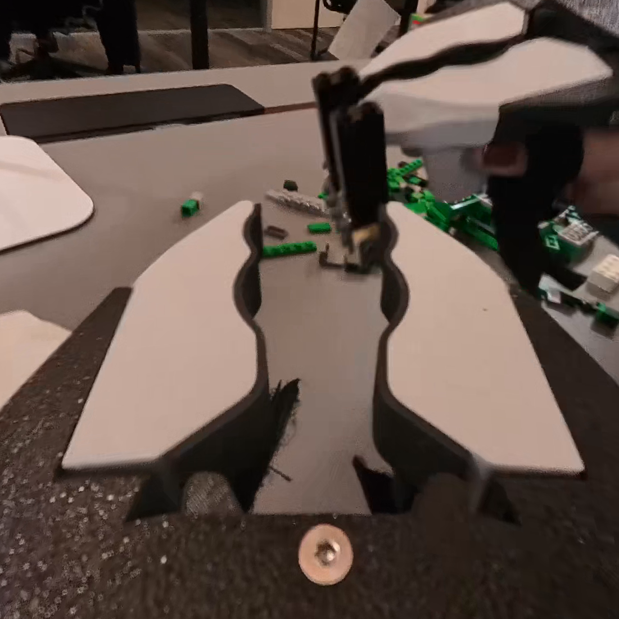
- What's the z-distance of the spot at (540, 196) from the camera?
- ~17.1 centimeters
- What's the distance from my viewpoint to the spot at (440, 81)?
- ~14.4 centimeters
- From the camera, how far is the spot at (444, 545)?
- ~5.5 centimeters
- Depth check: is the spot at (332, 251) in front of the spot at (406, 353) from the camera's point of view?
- No
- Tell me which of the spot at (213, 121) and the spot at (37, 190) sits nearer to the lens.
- The spot at (37, 190)
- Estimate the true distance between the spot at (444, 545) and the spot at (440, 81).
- ~14.0 centimeters
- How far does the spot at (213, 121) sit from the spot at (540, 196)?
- ~39.1 centimeters
